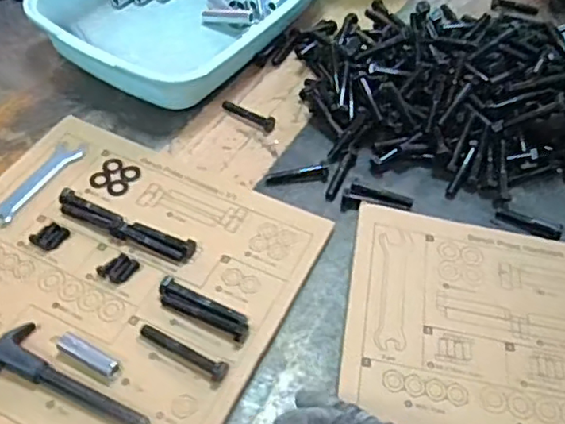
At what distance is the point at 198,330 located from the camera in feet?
1.54

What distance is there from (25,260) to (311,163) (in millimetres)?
276

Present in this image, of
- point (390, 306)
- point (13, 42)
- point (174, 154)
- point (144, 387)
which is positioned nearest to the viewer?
point (144, 387)

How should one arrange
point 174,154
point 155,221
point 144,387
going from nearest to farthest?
point 144,387 < point 155,221 < point 174,154

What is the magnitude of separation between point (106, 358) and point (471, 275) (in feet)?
1.01

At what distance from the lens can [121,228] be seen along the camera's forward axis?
20.39 inches

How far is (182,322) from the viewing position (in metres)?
0.47

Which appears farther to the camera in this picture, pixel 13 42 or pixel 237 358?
pixel 13 42

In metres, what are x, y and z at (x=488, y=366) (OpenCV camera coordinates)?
(0.160, 0.120, 0.468)

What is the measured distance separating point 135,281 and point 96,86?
26.3 cm

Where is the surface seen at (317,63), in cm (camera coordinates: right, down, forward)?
(4.0, -17.1, 69.3)

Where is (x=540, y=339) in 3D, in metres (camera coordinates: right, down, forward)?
(0.208, 0.103, 0.487)

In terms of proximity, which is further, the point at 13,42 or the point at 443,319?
the point at 13,42

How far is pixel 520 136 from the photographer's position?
0.61 meters

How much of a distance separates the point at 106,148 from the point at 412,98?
313mm

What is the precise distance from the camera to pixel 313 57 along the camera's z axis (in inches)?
27.37

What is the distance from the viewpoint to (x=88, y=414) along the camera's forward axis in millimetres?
425

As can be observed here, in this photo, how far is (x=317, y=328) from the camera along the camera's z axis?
490 millimetres

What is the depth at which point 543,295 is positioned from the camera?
1.693ft

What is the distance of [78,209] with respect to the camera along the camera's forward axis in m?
0.54

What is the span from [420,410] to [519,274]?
0.17m

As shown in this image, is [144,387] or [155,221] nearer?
[144,387]

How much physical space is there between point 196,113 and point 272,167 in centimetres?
11.7
